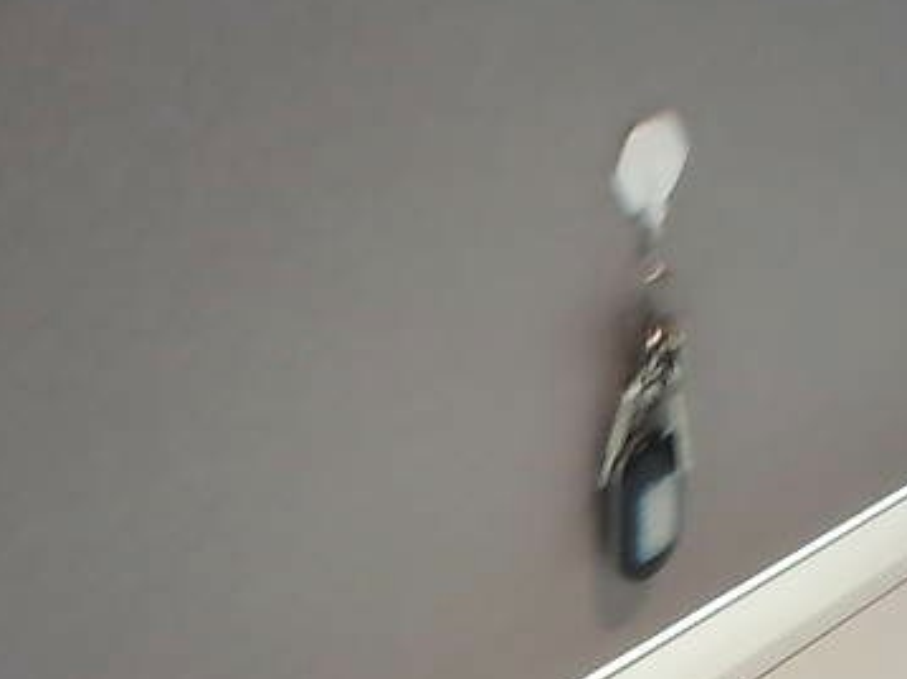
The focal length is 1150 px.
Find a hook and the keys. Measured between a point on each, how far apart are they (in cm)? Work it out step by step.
Hook: at (652, 158), depth ~ 38.9 cm
Keys: at (642, 482), depth ~ 45.8 cm
Offset in the image plane ~ 11.2 cm
Depth offset = 45.8 - 38.9 = 6.9 cm
Distance = sqrt(offset in the image plane**2 + depth offset**2) = sqrt(11.2**2 + 6.9**2) = 13.2 cm
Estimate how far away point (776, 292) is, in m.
0.472
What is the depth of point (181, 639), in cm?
35.0
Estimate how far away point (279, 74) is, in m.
0.290
